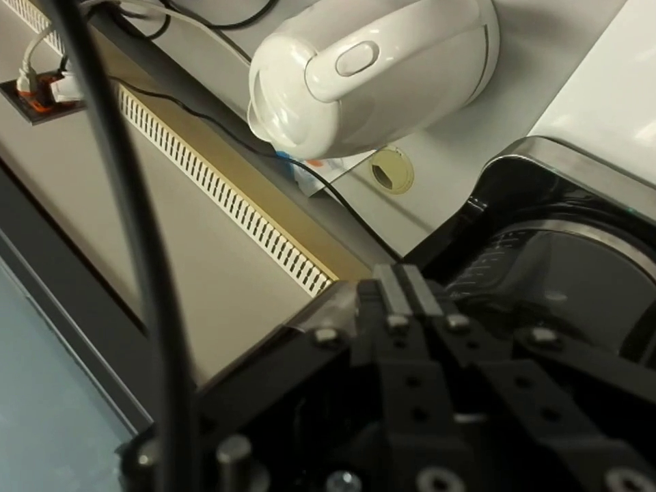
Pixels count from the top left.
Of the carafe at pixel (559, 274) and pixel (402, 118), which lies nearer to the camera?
That would be the carafe at pixel (559, 274).

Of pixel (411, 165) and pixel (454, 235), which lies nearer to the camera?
That would be pixel (454, 235).

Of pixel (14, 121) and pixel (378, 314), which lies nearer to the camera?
That would be pixel (378, 314).

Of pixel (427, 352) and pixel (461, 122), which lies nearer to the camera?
That would be pixel (427, 352).

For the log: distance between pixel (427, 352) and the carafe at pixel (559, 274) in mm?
It comes to 219 mm.

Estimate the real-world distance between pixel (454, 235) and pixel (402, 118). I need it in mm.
I'd say 131 mm.

